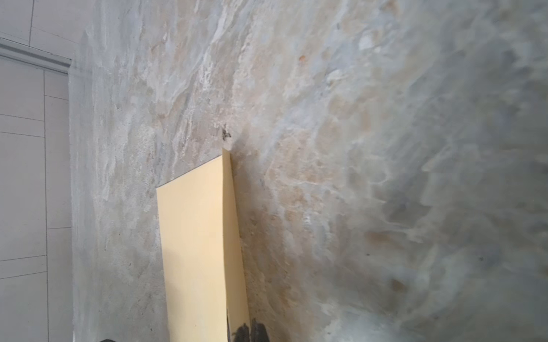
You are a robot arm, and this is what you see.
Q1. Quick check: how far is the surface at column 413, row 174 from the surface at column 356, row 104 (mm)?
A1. 35

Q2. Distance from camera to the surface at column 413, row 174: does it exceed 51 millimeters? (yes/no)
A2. yes

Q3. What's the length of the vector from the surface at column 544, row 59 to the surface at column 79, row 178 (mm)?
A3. 622

